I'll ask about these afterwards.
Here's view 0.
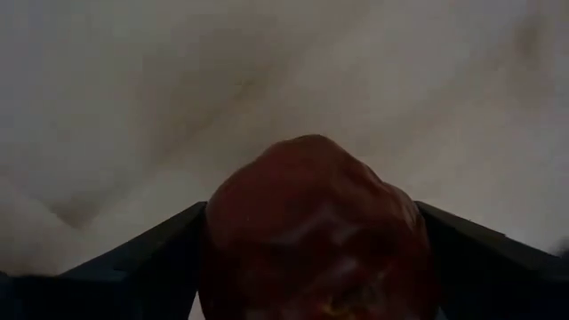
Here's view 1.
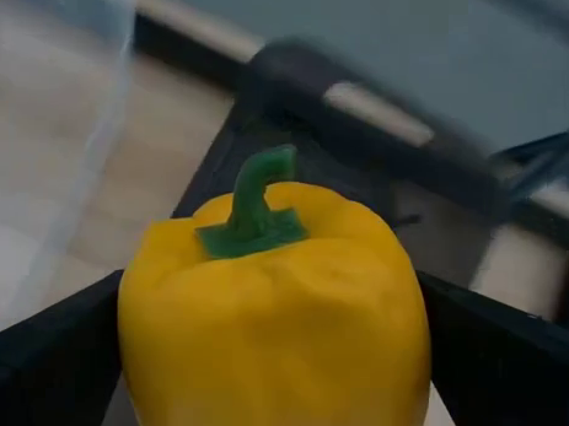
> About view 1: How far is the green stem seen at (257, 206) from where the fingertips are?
31 millimeters
